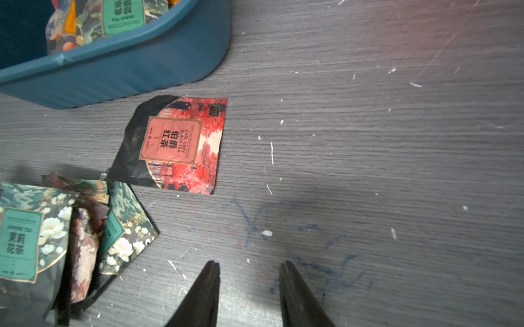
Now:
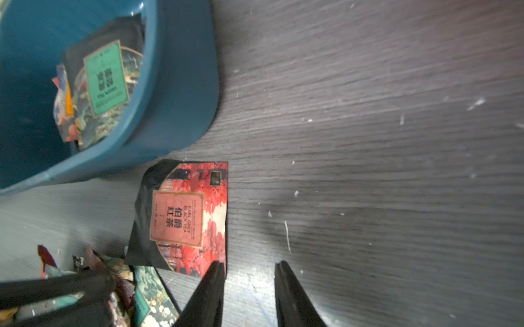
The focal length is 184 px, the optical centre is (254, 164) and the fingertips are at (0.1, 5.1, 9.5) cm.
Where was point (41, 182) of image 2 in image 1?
[43, 67]
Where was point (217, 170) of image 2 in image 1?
[217, 104]
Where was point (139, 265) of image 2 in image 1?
[118, 187]
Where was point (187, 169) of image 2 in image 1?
[188, 102]
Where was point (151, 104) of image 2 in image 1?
[189, 14]
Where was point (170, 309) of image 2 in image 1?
[148, 229]
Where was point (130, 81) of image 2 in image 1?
[149, 14]
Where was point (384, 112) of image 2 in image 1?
[344, 71]
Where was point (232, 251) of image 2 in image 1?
[222, 169]
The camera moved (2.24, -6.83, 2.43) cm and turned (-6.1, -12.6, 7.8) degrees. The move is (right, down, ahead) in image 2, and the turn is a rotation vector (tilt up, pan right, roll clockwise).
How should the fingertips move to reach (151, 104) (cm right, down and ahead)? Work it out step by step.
In image 1: (189, 14)
Lens distortion: small, but non-square pixels can throw off triangulation
Depth by eye ≈ 8.6 cm
Right of the camera ≈ -4.8 cm
Down from the camera ≈ -2.6 cm
Offset = (right, down, depth) - fingertips = (-4.8, -2.6, 8.6) - (0.1, 5.1, 9.5) = (-4.9, -7.7, -0.9) cm
Between the fingers? no
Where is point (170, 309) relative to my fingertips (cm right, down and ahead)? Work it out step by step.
In image 1: (148, 229)
Lens distortion: small
Corrected for the turn = (148, 229) rotated by (6.1, 12.6, -7.8) degrees = (206, 213)
Parallax in y = 213 - 309 = -96 px
Pixels from centre = 213 - 164 = 49 px
Depth = (focal length × move down - pixels from centre × move ahead) / parallax = (184 × (-6.83) - 49 × 2.43) / (-96) = (-1256.72 - 119.07) / (-96) = -1375.79 / (-96) = 14.3 cm
Right of the camera ≈ -6.5 cm
Down from the camera ≈ 10.6 cm
Offset = (right, down, depth) - fingertips = (-6.5, 10.6, 14.3) - (0.1, 5.1, 9.5) = (-6.6, 5.5, 4.8) cm
Between the fingers? no
